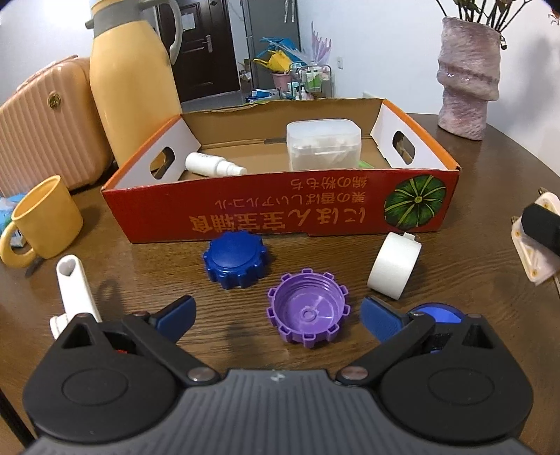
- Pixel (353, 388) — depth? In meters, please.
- About 0.05 m.
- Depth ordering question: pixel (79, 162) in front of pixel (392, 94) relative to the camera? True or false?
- True.
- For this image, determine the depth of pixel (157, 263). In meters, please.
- The depth is 0.24 m.
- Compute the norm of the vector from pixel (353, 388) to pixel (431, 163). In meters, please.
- 0.24 m
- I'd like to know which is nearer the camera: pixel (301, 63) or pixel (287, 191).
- Pixel (287, 191), it seems.
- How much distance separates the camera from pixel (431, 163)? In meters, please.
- Estimated at 0.22 m.
